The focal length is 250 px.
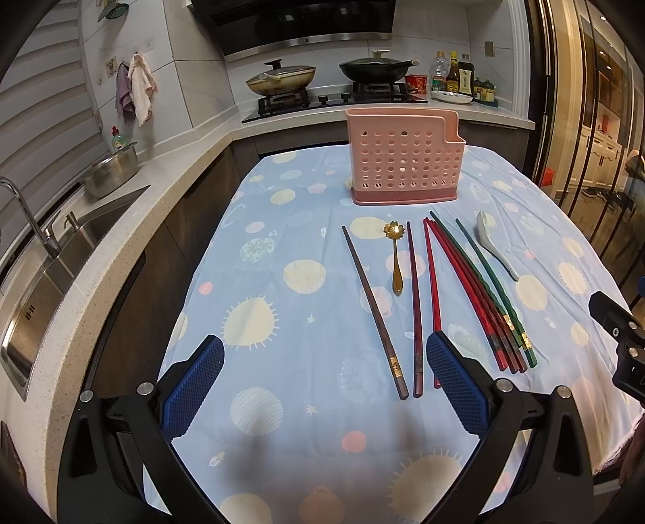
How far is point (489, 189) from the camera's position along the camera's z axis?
388mm

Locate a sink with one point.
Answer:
(49, 263)

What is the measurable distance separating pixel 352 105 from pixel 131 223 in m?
0.820

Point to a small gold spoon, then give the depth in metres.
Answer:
(396, 256), 0.294 metres

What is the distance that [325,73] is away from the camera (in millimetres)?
1063

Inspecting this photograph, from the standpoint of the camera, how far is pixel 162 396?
2.40 inches

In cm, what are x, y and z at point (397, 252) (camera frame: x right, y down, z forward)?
(9.2, -1.1, 29.8)

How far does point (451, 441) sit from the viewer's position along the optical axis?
13.9cm

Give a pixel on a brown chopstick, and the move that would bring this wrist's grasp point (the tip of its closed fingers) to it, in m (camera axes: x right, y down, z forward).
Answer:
(373, 308), offset (0.051, 0.013, 0.115)

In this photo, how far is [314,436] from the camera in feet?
0.535

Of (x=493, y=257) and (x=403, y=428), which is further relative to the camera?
(x=493, y=257)

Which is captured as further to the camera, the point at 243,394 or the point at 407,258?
the point at 407,258

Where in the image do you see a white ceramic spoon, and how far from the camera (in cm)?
(494, 248), 27.1 cm

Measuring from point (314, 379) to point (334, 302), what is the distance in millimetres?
87

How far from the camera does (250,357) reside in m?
0.222

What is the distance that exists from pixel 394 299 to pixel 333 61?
1354 mm

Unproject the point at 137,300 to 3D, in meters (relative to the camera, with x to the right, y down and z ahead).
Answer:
(-0.323, 0.068, 0.339)

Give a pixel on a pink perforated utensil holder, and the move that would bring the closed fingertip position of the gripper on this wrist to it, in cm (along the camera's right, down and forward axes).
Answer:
(405,165), offset (12.2, -17.6, 20.2)

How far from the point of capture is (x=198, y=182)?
0.572 metres

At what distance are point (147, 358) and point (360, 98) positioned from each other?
1140 mm

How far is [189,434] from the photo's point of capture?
164 millimetres

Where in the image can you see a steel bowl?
[111,173]

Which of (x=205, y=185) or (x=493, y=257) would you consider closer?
(x=493, y=257)
